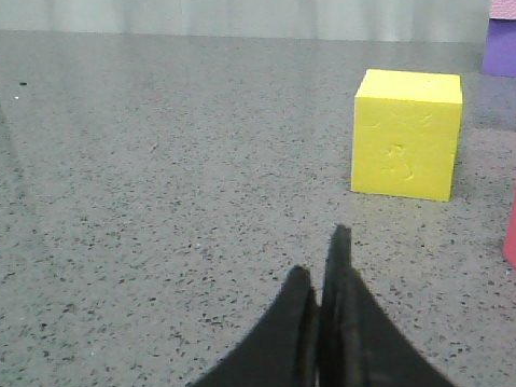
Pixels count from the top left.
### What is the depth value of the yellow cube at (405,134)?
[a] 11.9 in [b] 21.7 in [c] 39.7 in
a

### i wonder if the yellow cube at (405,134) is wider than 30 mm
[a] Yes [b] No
a

